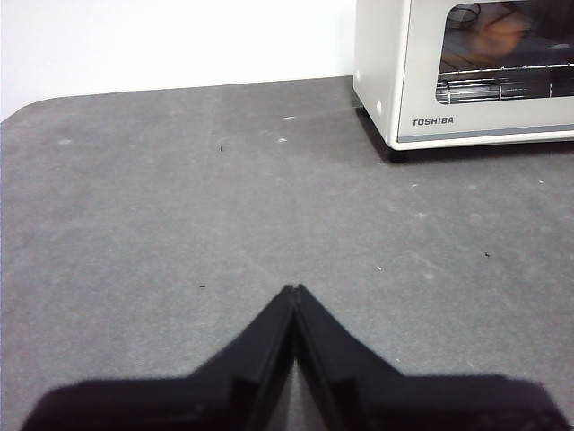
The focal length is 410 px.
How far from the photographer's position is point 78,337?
0.27 meters

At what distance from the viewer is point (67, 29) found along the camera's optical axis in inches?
25.92

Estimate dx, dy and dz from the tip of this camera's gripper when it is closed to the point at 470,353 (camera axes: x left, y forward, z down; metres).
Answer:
(-0.103, 0.119, 0.051)

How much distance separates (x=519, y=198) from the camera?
0.38 meters

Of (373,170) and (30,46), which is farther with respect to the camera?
(30,46)

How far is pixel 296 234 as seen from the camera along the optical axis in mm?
348

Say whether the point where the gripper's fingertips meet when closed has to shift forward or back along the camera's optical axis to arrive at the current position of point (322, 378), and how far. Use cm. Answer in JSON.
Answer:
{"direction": "back", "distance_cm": 4.5}

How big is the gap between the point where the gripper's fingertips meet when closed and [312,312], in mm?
16

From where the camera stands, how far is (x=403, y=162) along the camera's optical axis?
0.45 meters

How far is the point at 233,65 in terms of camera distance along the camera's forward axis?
0.72 metres

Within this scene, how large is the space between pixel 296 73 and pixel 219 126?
0.795 feet

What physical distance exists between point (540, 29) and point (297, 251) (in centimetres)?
29.5

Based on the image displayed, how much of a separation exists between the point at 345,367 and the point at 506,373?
19.3cm

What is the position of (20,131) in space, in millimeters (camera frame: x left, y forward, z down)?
(387, 579, -120)

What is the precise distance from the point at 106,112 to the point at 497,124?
0.54 m

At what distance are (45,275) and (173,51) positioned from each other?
0.50 meters

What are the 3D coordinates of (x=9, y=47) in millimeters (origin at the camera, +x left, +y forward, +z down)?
(462, 660, -275)

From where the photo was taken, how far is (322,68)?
0.74m

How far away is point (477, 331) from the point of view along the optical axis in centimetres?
25.4

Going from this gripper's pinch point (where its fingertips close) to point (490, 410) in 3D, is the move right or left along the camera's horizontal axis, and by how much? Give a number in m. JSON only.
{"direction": "right", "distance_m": 0.024}

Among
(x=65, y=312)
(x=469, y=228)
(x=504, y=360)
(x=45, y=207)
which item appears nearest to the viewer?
(x=504, y=360)

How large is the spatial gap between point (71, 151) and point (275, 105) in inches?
11.34

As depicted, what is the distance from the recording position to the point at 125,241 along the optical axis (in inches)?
13.80

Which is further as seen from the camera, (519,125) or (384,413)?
(519,125)

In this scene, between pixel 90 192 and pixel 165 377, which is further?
pixel 90 192

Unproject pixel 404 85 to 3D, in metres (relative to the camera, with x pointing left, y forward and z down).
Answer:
(-0.104, 0.382, -0.122)

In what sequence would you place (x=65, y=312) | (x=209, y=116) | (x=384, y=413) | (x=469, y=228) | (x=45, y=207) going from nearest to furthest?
1. (x=384, y=413)
2. (x=65, y=312)
3. (x=469, y=228)
4. (x=45, y=207)
5. (x=209, y=116)
